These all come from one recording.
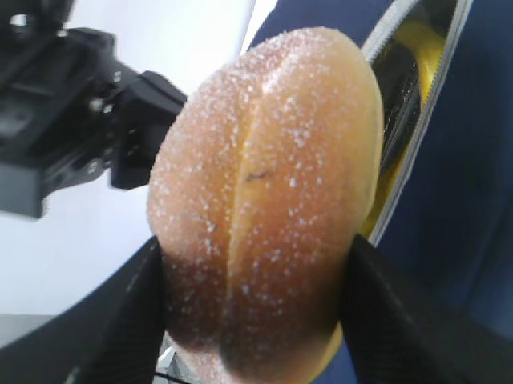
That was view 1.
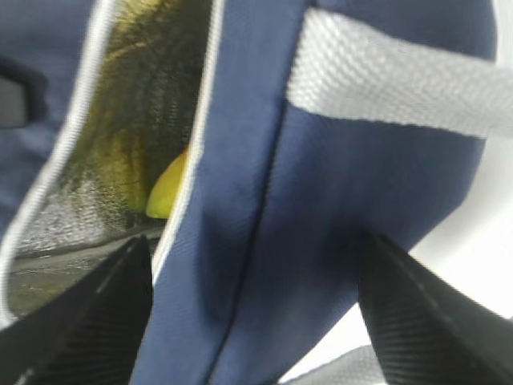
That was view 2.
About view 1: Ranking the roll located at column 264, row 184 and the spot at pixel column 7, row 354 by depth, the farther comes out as the roll located at column 264, row 184.
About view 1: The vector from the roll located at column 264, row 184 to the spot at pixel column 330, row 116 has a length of 2.4 centimeters.
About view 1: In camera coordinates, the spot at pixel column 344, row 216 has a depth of 9.9 centimeters.
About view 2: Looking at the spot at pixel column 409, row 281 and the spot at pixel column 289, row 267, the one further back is the spot at pixel column 289, row 267.
